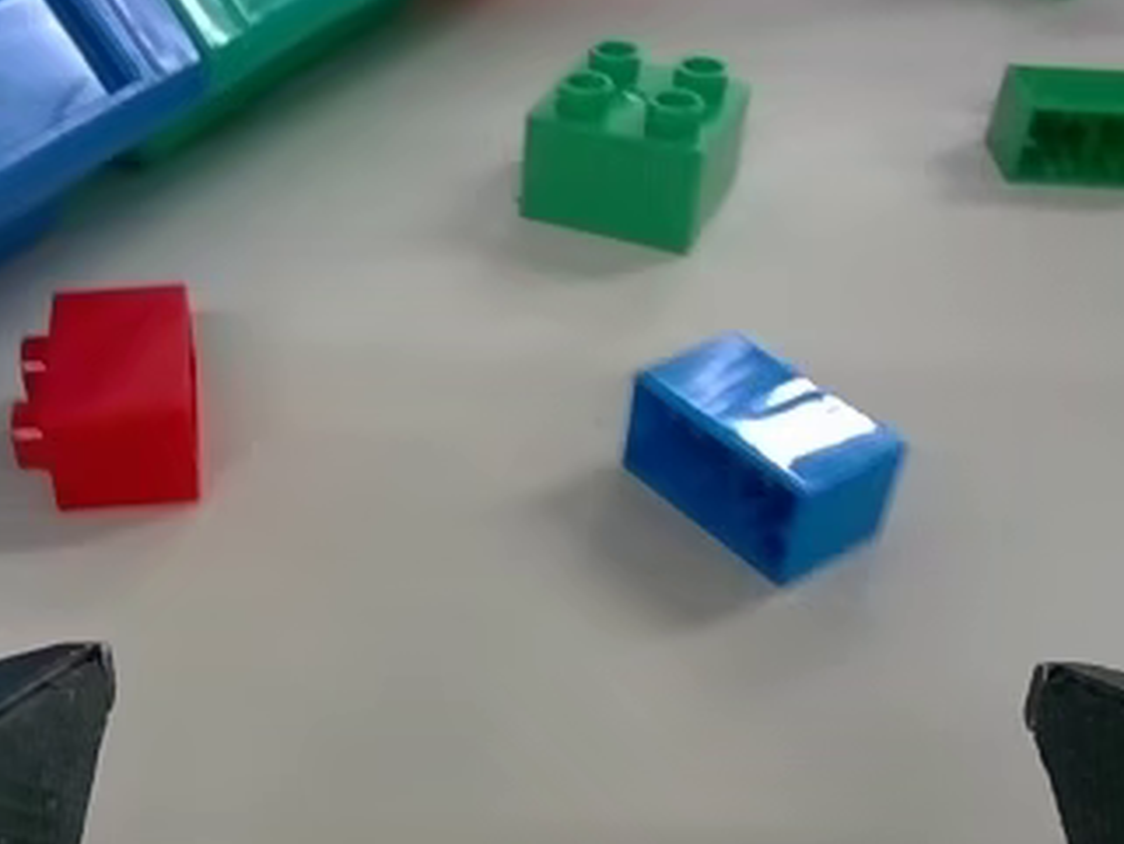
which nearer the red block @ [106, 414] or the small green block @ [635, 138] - The red block.
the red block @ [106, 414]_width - 2.6 cm.
